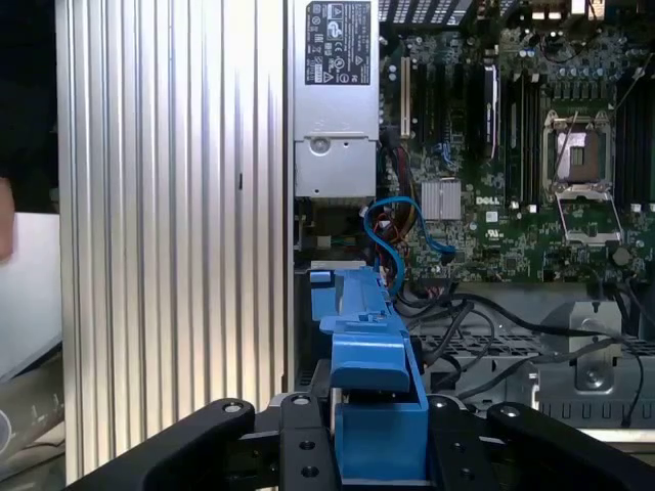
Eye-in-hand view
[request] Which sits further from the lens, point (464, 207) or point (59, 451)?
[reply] Point (59, 451).
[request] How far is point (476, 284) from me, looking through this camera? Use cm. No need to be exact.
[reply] Around 47 cm.
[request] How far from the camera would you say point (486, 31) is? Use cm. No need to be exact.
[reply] Around 44 cm.
